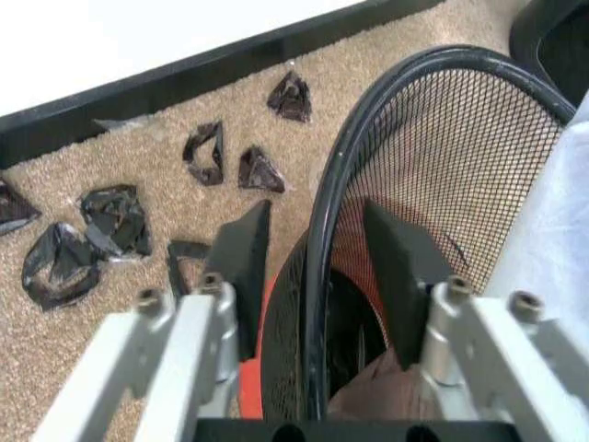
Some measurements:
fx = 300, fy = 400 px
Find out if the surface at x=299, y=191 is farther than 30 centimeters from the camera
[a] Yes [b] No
[a]
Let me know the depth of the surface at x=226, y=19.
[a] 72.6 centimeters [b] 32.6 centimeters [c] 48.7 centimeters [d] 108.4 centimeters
[b]
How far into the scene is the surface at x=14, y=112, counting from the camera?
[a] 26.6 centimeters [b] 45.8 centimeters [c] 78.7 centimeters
[a]
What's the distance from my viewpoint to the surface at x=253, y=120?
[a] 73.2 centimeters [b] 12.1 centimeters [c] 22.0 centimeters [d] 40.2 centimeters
[d]
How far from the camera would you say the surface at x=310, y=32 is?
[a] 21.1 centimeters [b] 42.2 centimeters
[b]
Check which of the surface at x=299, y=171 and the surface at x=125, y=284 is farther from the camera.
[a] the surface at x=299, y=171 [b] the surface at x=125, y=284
[a]
